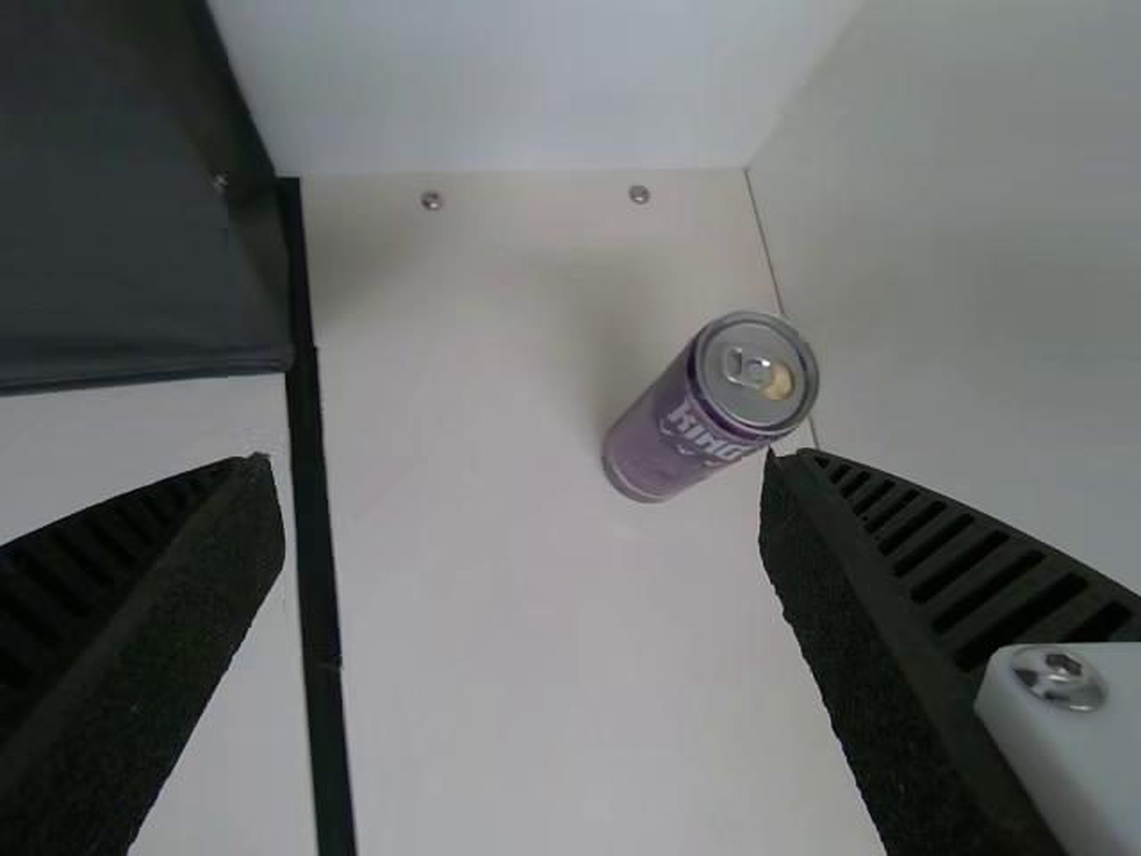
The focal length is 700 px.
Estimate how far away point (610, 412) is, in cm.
42.9
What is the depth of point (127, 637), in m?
0.073
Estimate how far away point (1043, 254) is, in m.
0.287
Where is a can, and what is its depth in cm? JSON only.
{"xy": [687, 427], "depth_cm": 29.9}
